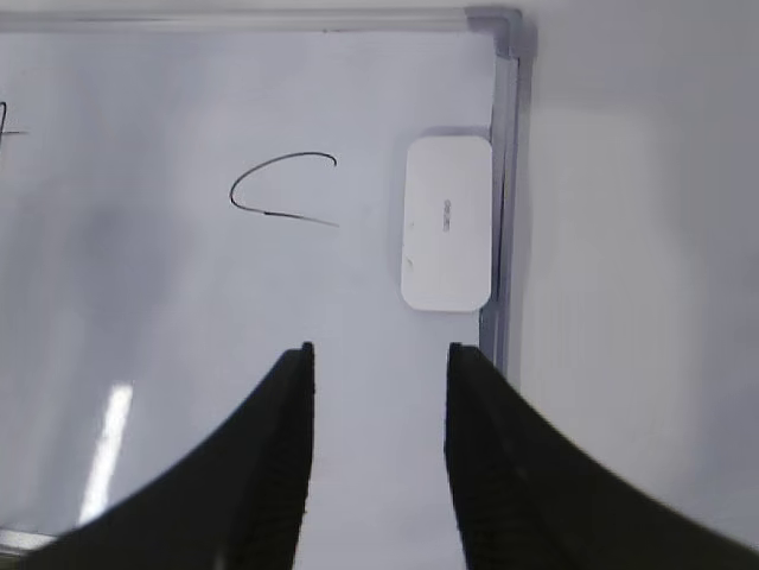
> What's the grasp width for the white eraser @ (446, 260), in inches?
2.3 in
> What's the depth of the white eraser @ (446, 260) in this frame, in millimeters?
397 mm
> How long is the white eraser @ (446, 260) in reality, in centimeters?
12.9 cm
